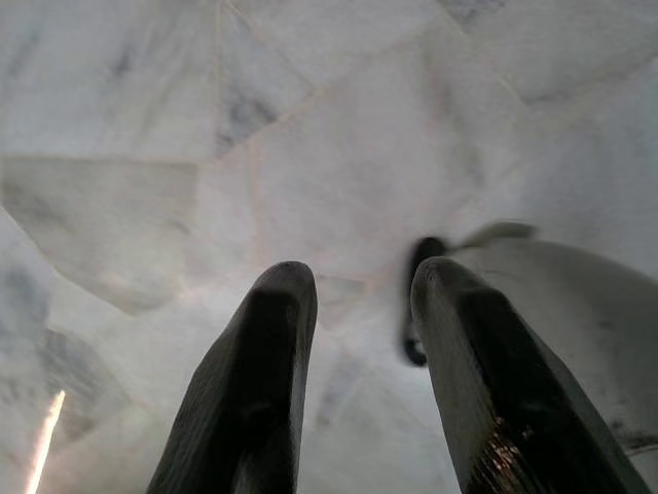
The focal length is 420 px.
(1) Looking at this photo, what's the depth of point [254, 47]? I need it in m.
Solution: Roughly 0.677 meters from the viewpoint.
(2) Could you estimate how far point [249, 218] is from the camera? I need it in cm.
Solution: Estimated at 69.4 centimeters.
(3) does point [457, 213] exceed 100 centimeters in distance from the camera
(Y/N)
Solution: N
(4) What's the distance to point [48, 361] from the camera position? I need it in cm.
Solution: Roughly 77.0 centimeters from the viewpoint.
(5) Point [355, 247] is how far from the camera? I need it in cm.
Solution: Estimated at 68.0 centimeters.
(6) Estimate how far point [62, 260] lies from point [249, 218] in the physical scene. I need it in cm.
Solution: The distance is about 36.0 centimeters.
